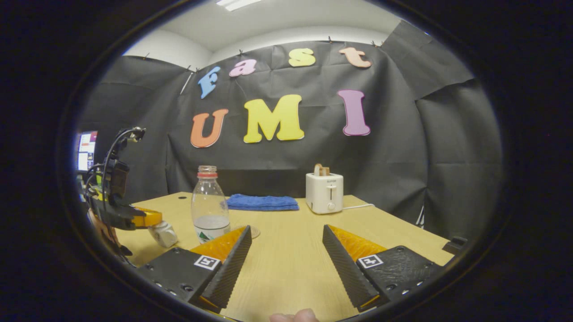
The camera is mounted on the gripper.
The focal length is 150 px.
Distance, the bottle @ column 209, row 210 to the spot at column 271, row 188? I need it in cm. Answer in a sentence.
It comes to 62.7cm.
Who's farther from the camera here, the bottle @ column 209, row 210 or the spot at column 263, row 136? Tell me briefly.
the spot at column 263, row 136
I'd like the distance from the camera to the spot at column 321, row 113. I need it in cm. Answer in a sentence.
It's about 75.9cm away.
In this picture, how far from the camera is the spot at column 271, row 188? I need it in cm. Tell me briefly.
About 81.2cm from the camera.
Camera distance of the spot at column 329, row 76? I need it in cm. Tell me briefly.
About 76.5cm from the camera.
